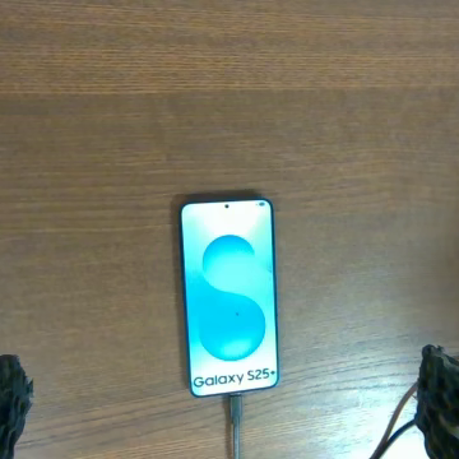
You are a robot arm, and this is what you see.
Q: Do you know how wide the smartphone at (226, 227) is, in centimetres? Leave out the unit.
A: 7.3
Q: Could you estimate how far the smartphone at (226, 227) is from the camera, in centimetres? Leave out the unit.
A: 32.6
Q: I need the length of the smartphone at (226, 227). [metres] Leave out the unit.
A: 0.156
